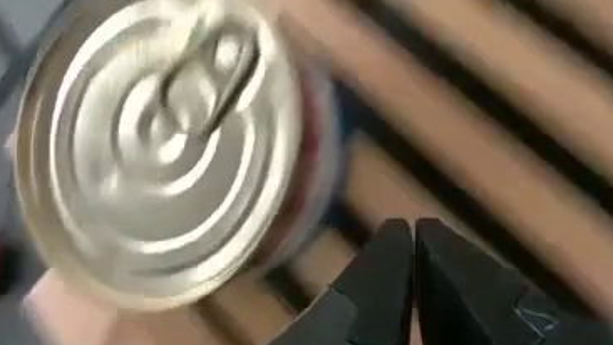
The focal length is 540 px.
Operator: Of the two, the point at [367, 295] and the point at [186, 275], which is closest to the camera? Reply in plain English.
Robot: From the camera's viewpoint, the closer of the point at [367, 295] and the point at [186, 275] is the point at [367, 295].
Operator: distance camera the point at [429, 143]
(in centimetres) No need to be exact. Reply in plain English.
Robot: From the lens, the point at [429, 143] is about 15 cm away.
Operator: Please compute the straight-line distance between the point at [49, 17] and the point at [429, 143]. (in centimetres) No need to be exact. Reply in plain English.
Robot: In the real scene, the point at [49, 17] and the point at [429, 143] are separated by 173 cm, point to point.
Operator: whats closer to the camera the point at [49, 17] or the point at [339, 307]
Reply in plain English.
Robot: Between the point at [339, 307] and the point at [49, 17], the nearer to the camera turns out to be the point at [339, 307].
